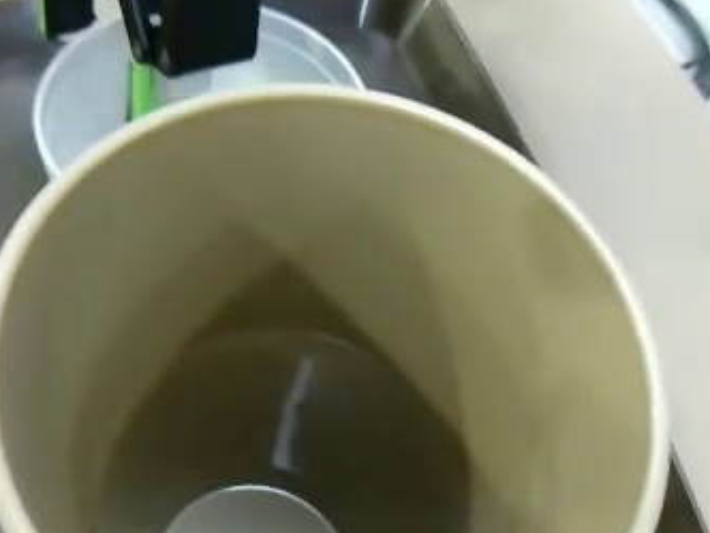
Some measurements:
Distance of the point at 604,97 from the lens?
(A) 20.1 cm (B) 39.9 cm (C) 28.3 cm (D) 56.1 cm
=> (B) 39.9 cm
Distance of the point at 495,202 from the lens?
(A) 6.1 cm (B) 11.0 cm
=> (B) 11.0 cm
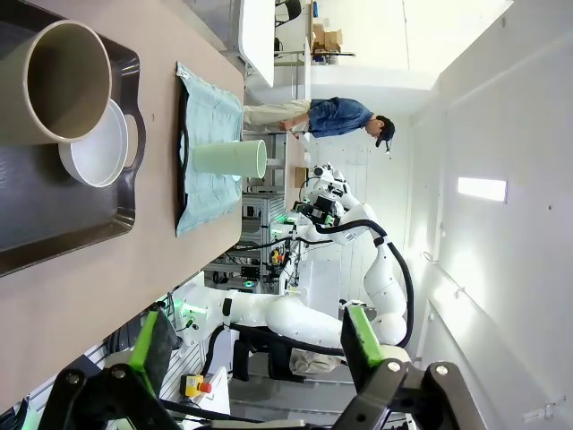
Distance of the point at 410,55 from the lens?
(A) 375.2 cm (B) 1522.5 cm (C) 954.5 cm (D) 598.4 cm
=> (A) 375.2 cm
Distance of the tan cup at 63,85 from the lens?
(A) 21.5 cm (B) 13.3 cm
=> (A) 21.5 cm
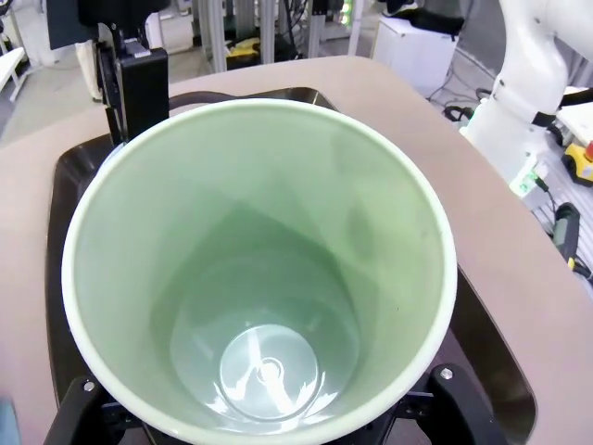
Distance of the point at 505,219 from the lens?
(A) 29.3 cm (B) 16.2 cm
=> (A) 29.3 cm
Distance of the point at 395,343 from the lens?
(A) 9.6 cm (B) 27.9 cm (C) 5.6 cm (D) 16.4 cm
=> (A) 9.6 cm
